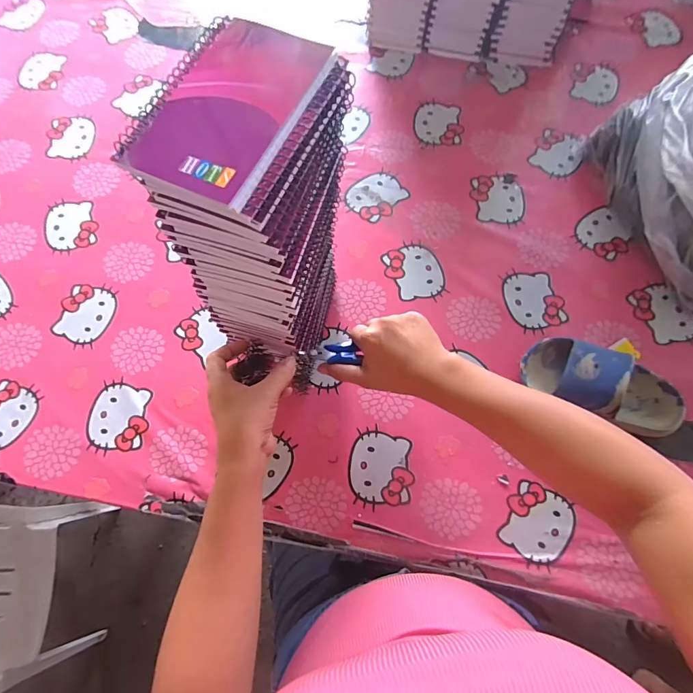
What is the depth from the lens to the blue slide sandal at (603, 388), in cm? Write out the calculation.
Edges: (529, 349), (684, 420)
True size parallel to the image plane ~ 19.1 cm
Size in the image = sqrt((684 - 529)**2 + (420 - 349)**2) = 170 px
Focal length ~ 390 px
Distance from the camera = focal length * true size / size in the image = 390 * 19.1 / 170 = 43.8 cm
